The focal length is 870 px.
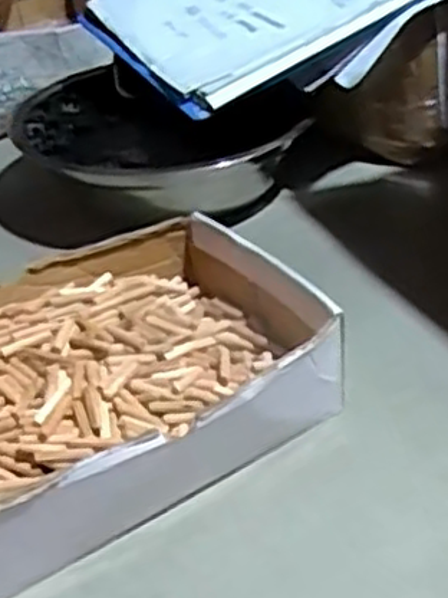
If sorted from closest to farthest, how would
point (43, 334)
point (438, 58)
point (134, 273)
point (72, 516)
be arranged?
point (72, 516) < point (43, 334) < point (134, 273) < point (438, 58)

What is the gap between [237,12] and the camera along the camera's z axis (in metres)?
0.698

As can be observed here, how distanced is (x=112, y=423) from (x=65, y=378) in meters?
0.038

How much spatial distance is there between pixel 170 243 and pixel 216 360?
0.100 meters

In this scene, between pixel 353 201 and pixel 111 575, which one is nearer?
pixel 111 575

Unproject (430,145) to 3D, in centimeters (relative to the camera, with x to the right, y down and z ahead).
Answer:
(17.9, -13.1, 75.5)

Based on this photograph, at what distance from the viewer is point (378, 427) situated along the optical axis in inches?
19.06

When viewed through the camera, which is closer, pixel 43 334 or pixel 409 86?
pixel 43 334

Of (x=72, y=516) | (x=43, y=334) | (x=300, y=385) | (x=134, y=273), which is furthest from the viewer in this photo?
(x=134, y=273)

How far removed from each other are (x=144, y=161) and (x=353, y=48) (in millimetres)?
177

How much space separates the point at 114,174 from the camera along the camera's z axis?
64.8 cm

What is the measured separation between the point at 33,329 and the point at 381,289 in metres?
0.244

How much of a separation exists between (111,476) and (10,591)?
76mm

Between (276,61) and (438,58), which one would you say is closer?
(276,61)

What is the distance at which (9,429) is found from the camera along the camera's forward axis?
1.547ft

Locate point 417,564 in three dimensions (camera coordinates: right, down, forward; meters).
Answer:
(0.093, 0.127, 0.403)

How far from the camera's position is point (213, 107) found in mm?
624

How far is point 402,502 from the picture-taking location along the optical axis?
1.434ft

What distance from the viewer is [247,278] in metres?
0.564

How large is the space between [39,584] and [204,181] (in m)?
0.338

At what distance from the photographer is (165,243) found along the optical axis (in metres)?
0.582

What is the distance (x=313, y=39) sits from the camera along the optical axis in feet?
2.083

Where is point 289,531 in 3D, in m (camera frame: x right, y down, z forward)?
(0.033, 0.117, 0.429)
